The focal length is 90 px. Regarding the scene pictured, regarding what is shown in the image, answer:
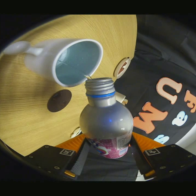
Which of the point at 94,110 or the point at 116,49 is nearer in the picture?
the point at 94,110

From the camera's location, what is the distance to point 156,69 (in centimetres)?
71.3

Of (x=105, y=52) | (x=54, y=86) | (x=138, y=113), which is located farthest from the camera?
(x=138, y=113)

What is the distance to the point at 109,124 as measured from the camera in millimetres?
87

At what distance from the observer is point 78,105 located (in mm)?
486

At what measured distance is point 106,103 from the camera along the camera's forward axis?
3.63 inches

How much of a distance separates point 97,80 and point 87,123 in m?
0.057

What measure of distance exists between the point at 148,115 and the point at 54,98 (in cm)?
81.0

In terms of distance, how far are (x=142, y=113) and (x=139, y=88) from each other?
0.287 metres

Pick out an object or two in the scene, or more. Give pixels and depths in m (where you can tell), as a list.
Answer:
- white cup [67, 61]
- clear plastic bottle [106, 119]
- dark brown round coaster [59, 100]: 0.285 m
- wooden table [21, 109]

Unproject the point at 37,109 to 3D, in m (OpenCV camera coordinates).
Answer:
(-0.176, 0.036, 0.207)

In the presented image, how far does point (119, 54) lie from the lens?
1.523 ft

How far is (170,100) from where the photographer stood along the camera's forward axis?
2.145 ft

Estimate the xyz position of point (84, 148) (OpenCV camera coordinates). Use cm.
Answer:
(-2.0, 7.7, 9.9)

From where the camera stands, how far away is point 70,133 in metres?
0.579

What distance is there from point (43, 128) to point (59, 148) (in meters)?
0.294

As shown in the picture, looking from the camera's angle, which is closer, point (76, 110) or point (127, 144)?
point (127, 144)

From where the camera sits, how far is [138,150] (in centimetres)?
7.9
